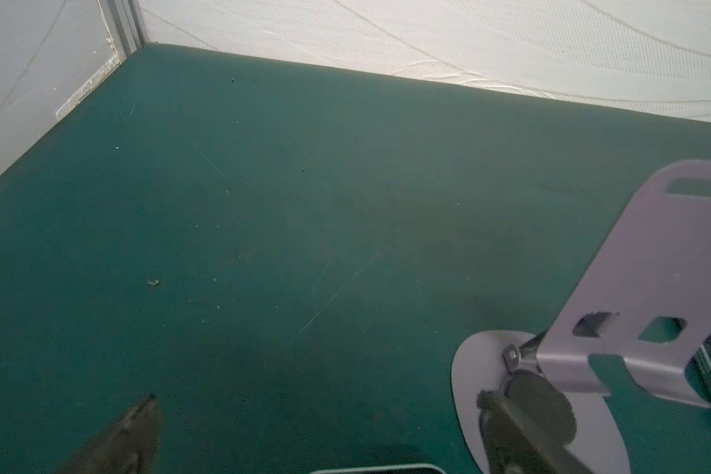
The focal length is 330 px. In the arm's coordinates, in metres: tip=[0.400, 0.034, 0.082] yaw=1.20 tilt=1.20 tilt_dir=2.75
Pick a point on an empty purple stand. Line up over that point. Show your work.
Empty purple stand: at (664, 301)
Where the gripper would land: (306, 464)
Gap right in the image ≈ 0.123 m
Gap up in the image ≈ 0.033 m
Image right, in the arm's axes = (cos(yaw), sin(yaw)) = (cos(1.20), sin(1.20)) = (0.362, 0.932)
Image up, in the arm's axes = (-sin(yaw), cos(yaw)) = (-0.932, 0.362)
Move = gap right * image right + gap up * image up = 0.123 * (0.362, 0.932) + 0.033 * (-0.932, 0.362) = (0.014, 0.127) m
Target = tip + move = (0.400, 0.034) + (0.014, 0.127) = (0.414, 0.161) m
Length of the move = sqrt(0.014^2 + 0.127^2) = 0.128 m
Lined up already (within 0.02 m)? 0.128 >= 0.02, so no
